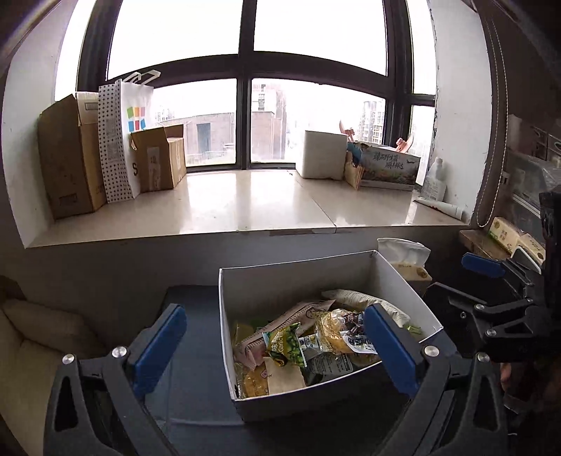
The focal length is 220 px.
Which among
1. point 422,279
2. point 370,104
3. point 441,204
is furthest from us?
point 370,104

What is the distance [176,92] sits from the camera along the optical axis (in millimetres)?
667

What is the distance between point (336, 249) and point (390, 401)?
33.3 cm

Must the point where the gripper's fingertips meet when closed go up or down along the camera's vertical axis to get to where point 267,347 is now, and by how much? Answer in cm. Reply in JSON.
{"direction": "down", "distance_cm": 10.1}

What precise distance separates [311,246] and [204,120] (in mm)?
717

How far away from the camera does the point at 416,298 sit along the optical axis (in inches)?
10.97

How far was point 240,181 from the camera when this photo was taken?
0.70 m

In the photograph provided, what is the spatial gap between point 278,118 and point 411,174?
607 millimetres

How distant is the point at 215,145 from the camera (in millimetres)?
832

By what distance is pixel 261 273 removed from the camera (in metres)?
0.34

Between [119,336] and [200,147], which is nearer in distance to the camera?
[119,336]

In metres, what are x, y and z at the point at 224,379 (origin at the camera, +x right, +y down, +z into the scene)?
(-0.081, 0.211, 0.279)

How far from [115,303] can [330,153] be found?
840 millimetres

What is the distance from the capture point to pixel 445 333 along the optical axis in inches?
13.04

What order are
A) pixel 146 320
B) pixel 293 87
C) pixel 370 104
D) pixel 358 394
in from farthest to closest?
pixel 370 104 > pixel 293 87 > pixel 146 320 > pixel 358 394

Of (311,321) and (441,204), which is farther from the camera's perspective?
(441,204)

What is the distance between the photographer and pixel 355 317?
0.925 ft

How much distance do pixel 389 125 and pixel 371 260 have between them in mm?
855

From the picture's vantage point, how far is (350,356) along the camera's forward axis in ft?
0.86

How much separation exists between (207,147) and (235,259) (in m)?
0.63

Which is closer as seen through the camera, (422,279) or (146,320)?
(422,279)

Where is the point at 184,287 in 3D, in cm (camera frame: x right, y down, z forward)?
(-20.9, 10.0, 45.3)

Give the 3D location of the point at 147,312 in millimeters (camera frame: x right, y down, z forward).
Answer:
(-342, 183, 475)

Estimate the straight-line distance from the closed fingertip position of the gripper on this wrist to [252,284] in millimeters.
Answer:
226

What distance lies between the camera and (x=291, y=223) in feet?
1.48

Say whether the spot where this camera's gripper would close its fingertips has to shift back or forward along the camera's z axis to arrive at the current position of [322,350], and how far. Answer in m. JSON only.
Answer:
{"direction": "forward", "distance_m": 0.125}

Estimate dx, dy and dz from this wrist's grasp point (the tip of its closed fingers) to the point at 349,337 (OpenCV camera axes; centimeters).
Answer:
(9.6, 9.1, 12.4)
